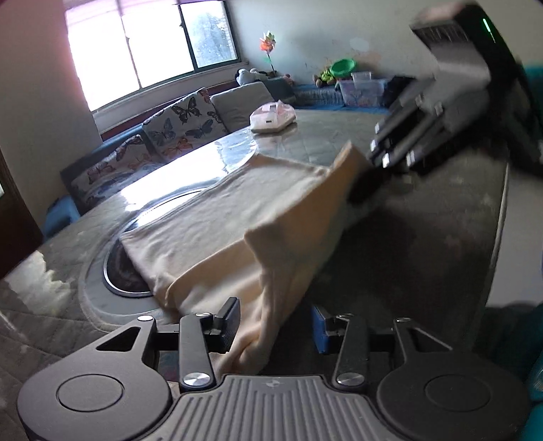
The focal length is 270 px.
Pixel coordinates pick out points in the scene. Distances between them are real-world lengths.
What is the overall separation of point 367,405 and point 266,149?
20.84 inches

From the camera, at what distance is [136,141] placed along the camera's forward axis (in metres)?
1.646

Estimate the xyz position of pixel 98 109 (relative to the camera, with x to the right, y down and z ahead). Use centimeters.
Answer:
(-165.1, -110.0, 197.2)

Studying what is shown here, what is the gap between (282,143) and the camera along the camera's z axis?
54.9cm

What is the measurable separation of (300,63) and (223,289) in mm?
2859

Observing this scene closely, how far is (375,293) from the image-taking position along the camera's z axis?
0.613ft

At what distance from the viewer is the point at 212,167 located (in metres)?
0.520

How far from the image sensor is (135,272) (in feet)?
0.943

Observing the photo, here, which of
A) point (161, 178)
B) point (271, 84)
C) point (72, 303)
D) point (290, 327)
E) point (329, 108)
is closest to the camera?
point (290, 327)

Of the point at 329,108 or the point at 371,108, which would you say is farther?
the point at 329,108

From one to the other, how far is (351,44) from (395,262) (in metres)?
2.481

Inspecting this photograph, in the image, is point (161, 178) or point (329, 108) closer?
point (161, 178)

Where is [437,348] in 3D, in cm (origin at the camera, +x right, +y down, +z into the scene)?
(5.5, 4.1, 6.7)

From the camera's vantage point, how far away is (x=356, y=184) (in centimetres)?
20.6

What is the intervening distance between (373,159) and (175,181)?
0.406m

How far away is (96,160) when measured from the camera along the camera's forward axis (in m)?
1.524

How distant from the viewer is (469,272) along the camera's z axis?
0.175 metres
